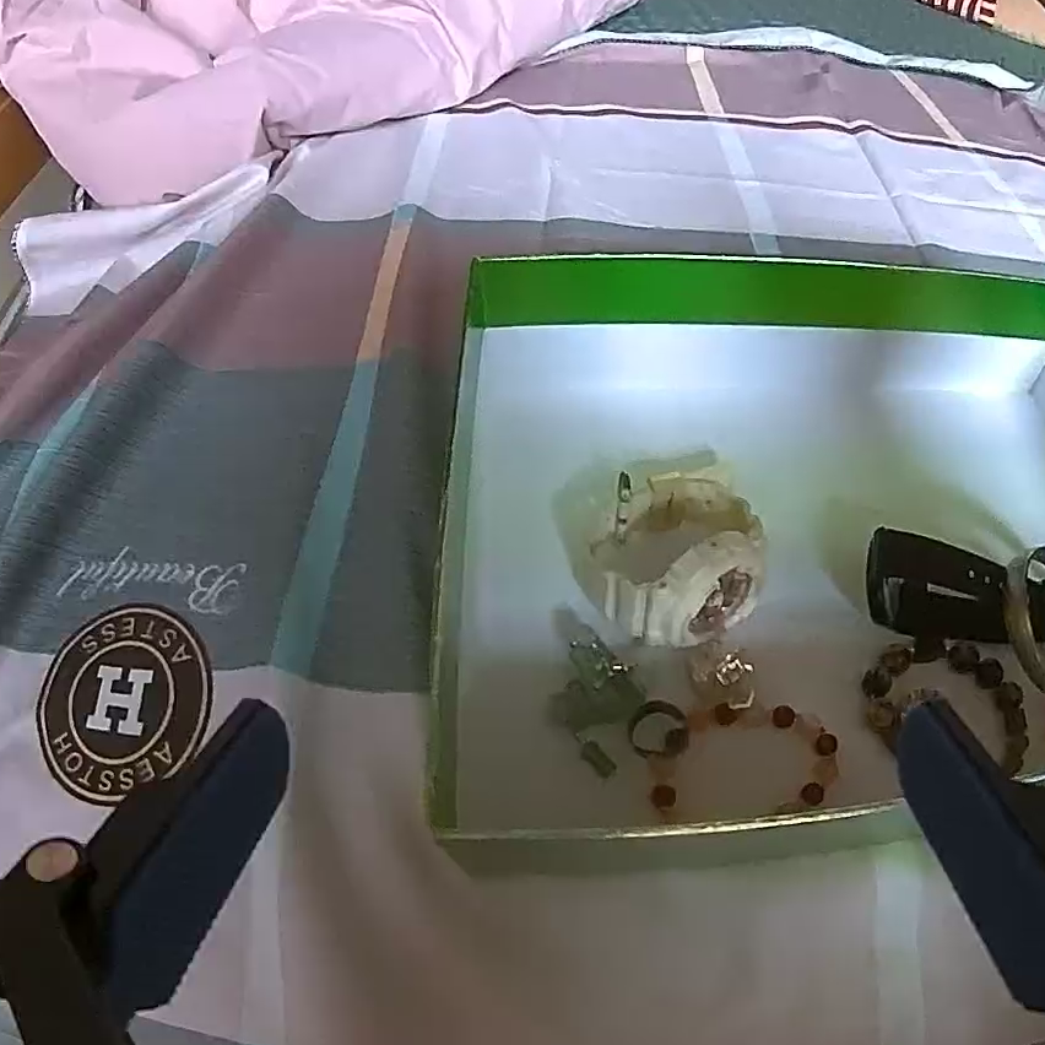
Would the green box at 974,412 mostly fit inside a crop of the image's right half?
Yes

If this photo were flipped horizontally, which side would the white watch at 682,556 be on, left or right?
Left

